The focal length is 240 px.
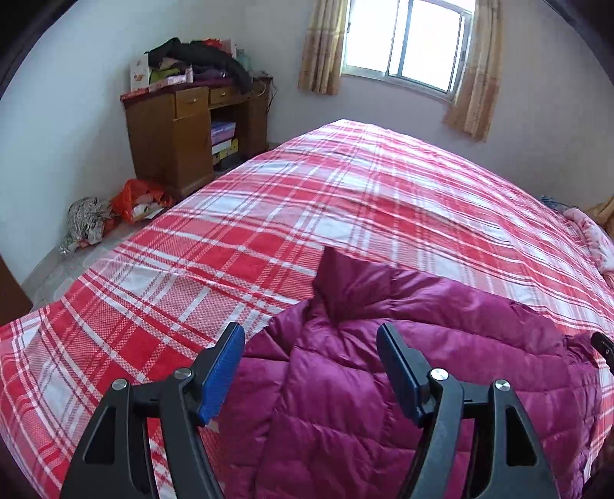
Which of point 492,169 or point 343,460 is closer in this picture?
point 343,460

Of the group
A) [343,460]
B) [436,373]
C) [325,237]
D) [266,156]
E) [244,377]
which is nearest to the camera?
[436,373]

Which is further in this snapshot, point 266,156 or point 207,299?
point 266,156

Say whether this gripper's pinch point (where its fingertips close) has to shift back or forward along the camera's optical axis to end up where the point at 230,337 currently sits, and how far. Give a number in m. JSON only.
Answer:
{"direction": "back", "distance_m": 0.031}

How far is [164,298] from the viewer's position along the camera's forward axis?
7.43 inches

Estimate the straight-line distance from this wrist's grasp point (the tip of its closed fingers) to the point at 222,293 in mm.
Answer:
110

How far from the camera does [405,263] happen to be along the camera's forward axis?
0.901 ft

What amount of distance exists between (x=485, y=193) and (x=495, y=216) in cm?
17.8

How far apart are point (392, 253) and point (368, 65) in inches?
78.09

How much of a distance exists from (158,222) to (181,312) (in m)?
0.173

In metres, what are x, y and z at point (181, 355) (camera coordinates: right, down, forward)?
(-0.101, 0.073, 0.154)

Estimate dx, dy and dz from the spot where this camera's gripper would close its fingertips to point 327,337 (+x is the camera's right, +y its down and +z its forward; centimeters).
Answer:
(1.3, 2.0, 3.6)

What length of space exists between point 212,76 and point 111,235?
1.190 metres

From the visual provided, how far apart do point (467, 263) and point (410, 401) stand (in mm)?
305

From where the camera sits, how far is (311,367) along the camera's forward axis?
146 millimetres

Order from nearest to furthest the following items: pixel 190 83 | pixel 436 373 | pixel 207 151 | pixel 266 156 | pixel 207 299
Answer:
pixel 436 373
pixel 207 299
pixel 266 156
pixel 190 83
pixel 207 151

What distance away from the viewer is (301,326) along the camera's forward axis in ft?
0.576

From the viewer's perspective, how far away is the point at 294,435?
0.373 ft

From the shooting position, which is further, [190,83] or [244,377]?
[190,83]

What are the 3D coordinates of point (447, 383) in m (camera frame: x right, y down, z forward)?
(0.048, 0.042, 0.064)

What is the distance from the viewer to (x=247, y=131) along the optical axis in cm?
168.4

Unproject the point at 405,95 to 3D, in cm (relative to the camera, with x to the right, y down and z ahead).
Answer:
(74.8, -132.5, 140.5)

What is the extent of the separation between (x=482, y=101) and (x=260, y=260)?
1968 mm

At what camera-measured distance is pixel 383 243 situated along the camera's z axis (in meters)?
0.294

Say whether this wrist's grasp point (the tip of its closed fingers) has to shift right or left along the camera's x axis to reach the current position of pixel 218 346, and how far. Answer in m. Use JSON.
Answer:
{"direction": "left", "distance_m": 0.039}

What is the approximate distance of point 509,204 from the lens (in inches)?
21.89

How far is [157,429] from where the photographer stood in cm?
10.9
